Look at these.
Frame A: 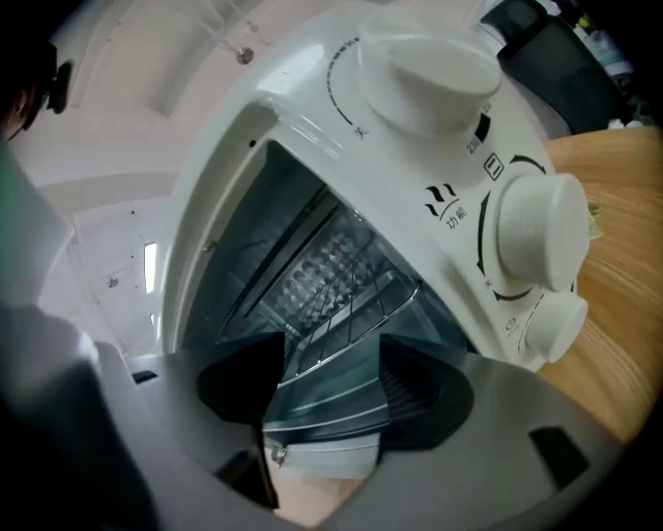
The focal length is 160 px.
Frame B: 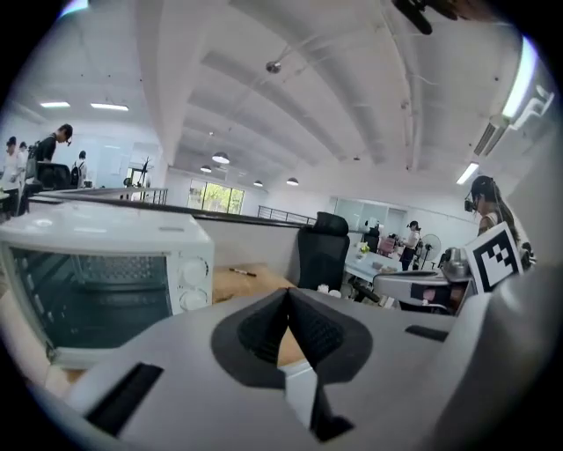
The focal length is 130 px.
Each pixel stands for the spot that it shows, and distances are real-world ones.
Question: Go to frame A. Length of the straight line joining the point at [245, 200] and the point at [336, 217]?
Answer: 23.5 centimetres

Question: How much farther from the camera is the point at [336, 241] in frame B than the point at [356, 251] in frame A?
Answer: 78.9 centimetres

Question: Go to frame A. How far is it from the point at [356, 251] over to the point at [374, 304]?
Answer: 10.5 centimetres

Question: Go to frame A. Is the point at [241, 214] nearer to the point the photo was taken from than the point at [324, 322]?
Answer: yes

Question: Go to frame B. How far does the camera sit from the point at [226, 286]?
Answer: 48.6 centimetres

